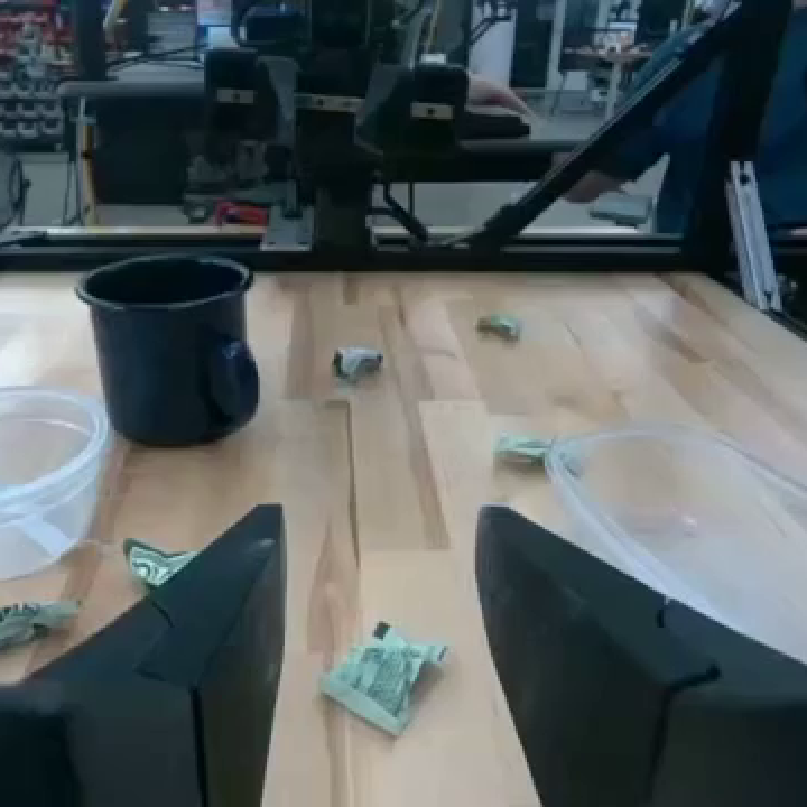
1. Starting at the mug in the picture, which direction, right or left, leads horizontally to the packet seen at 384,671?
Right
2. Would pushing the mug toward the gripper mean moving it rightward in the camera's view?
Yes
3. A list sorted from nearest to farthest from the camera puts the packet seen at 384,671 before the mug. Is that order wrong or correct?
Correct
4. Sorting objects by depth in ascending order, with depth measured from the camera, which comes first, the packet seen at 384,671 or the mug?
The packet
